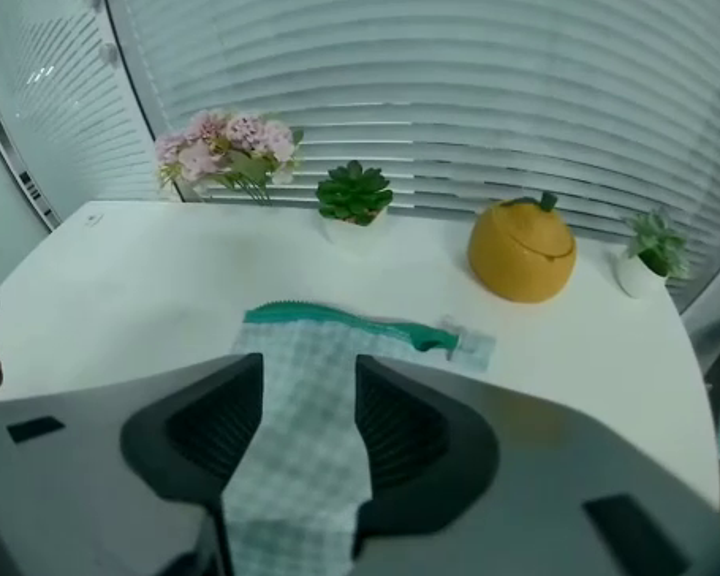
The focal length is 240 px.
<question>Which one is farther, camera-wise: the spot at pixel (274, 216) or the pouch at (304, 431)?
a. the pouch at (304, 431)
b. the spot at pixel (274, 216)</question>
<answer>b</answer>
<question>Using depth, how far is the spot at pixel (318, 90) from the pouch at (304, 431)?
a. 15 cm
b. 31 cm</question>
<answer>b</answer>
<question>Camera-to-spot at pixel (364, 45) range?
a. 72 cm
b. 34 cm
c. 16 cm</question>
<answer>c</answer>
